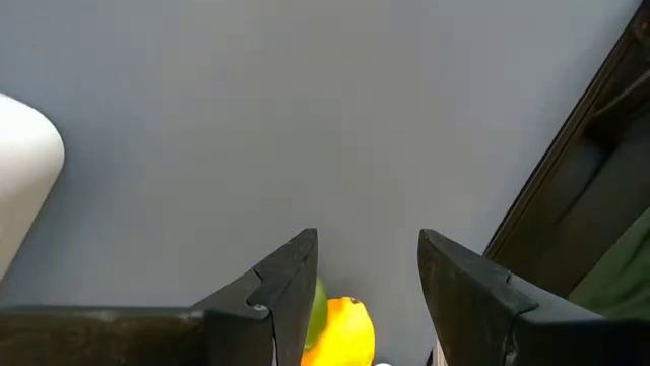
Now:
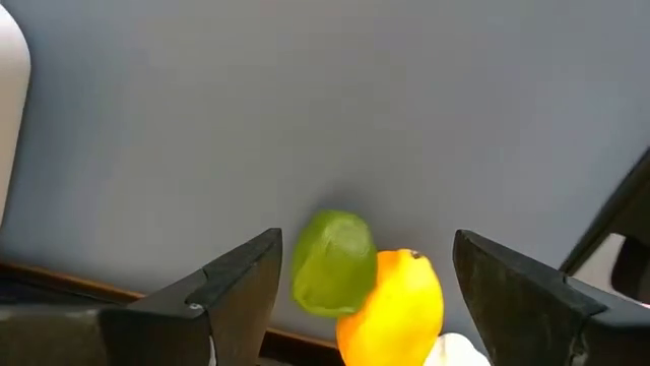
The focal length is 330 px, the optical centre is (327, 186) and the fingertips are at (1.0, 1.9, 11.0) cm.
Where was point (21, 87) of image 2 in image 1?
[55, 173]
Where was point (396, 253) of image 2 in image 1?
[340, 300]
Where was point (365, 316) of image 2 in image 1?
[318, 351]
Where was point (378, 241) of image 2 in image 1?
[327, 291]
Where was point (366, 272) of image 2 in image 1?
[319, 316]
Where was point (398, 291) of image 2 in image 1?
[342, 329]
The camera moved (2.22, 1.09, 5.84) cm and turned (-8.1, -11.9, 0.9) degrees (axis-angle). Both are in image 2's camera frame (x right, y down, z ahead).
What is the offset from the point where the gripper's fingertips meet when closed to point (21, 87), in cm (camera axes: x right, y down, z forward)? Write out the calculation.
In image 1: (55, 173)
Lens distortion: small
Corrected for the turn = (55, 173) rotated by (8.1, 11.9, -0.9) degrees = (151, 134)
Parallax in x = 151 - 21 = 130 px
Pixels from centre = 151 - 327 = -176 px
Depth = (focal length * move right - pixels from centre * move ahead) / parallax = (330 * 2.22 - (-176) * 5.84) / 130 = (732.6 - (-1027.84)) / 130 = 1760.44 / 130 = 13.5 cm
Right of the camera ~ -12.7 cm
Down from the camera ~ -4.1 cm
From the fingertips = (right, down, depth) - fingertips = (-12.7, -4.1, 13.5) - (1.0, 1.9, 11.0) = (-13.7, -6.0, 2.5) cm
Would closing now pinch that exact spot? no
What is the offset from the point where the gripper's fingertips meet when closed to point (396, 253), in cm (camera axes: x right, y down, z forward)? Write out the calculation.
In image 1: (340, 300)
Lens distortion: small
Corrected for the turn = (340, 300) rotated by (8.1, 11.9, -0.9) degrees = (410, 252)
Parallax in x = 410 - 396 = 14 px
Pixels from centre = 410 - 327 = 83 px
Depth = (focal length * move right - pixels from centre * move ahead) / parallax = (330 * 2.22 - 83 * 5.84) / 14 = (732.6 - 484.72) / 14 = 247.88 / 14 = 17.7 cm
Right of the camera = (x - centre x) * depth / focal length = (396 - 327) * 17.7 / 330 = 3.7 cm
Down from the camera = (y - centre y) * depth / focal length = (253 - 186) * 17.7 / 330 = 3.6 cm
From the fingertips = (right, down, depth) - fingertips = (3.7, 3.6, 17.7) - (1.0, 1.9, 11.0) = (2.7, 1.7, 6.7) cm
Would closing now pinch that exact spot? no
